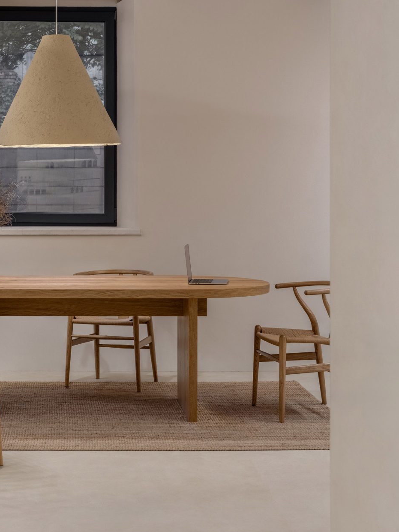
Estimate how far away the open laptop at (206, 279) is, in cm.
489.1
